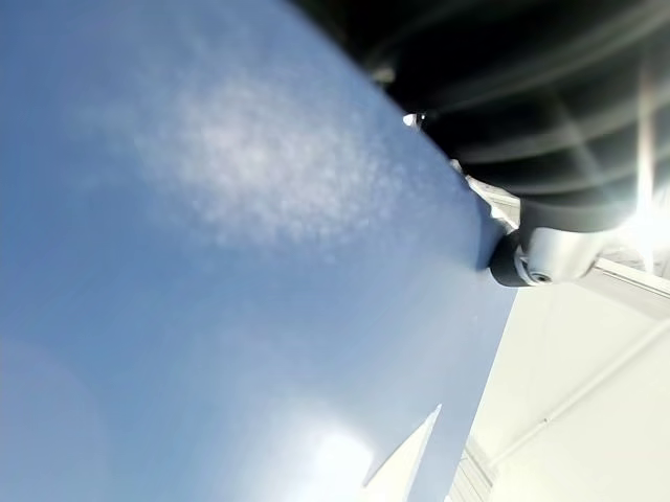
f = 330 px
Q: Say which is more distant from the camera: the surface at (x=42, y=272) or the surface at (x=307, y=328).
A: the surface at (x=307, y=328)
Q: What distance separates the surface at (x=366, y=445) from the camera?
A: 10.4 cm
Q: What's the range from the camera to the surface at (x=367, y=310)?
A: 8.6 cm
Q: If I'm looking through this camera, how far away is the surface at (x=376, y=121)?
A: 7.2 cm
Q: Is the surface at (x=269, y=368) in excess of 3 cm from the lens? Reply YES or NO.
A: YES
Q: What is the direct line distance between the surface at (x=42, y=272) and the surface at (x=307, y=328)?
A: 4.5 cm
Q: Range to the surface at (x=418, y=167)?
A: 8.5 cm
